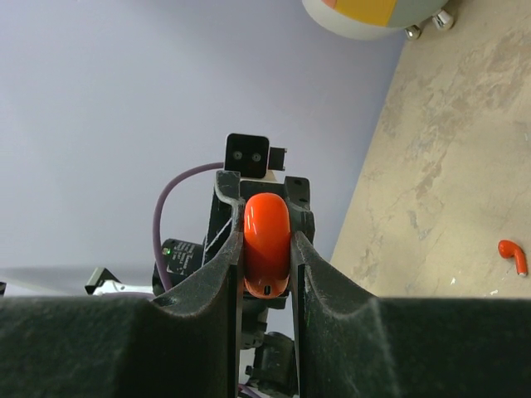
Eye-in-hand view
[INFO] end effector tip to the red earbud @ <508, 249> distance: 228 mm.
